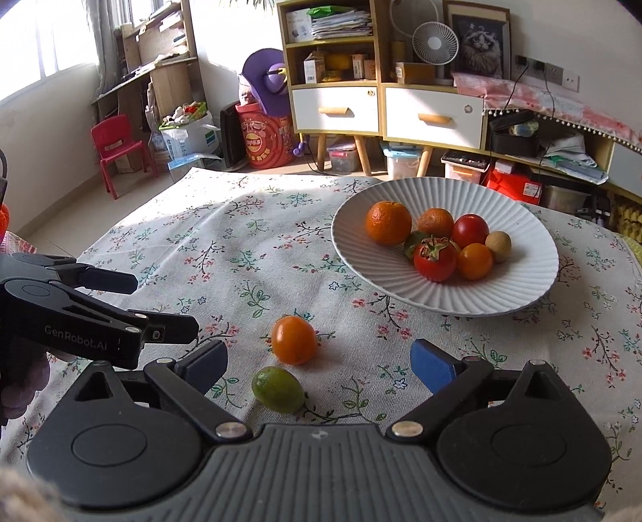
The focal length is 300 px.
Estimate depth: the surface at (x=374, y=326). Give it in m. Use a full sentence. Measured from the camera, the surface at (x=374, y=326) is 0.217m away.
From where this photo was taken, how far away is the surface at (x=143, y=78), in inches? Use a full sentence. The estimated depth of the surface at (x=143, y=78) from the camera is 52.2in.
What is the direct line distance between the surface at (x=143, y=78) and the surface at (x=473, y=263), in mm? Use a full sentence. Going straight from the surface at (x=143, y=78) to the surface at (x=473, y=263) covers 2040mm.
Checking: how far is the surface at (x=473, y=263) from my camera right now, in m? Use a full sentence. The estimated depth of the surface at (x=473, y=263) from the camera is 0.220m.
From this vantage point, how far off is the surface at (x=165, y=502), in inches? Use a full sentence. The depth of the surface at (x=165, y=502) is 1.3in.
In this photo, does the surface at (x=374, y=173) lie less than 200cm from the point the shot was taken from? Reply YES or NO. YES
